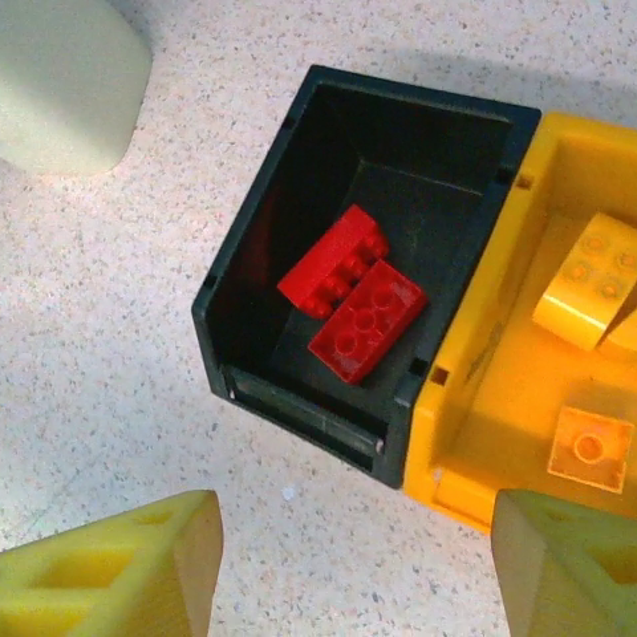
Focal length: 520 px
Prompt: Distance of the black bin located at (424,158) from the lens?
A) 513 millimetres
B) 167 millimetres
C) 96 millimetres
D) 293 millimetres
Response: D

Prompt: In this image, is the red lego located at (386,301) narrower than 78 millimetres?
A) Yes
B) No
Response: A

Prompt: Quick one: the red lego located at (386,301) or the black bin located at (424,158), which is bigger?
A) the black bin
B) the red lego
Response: A

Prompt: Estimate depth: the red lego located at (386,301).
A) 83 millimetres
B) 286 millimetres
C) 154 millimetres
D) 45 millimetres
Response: B

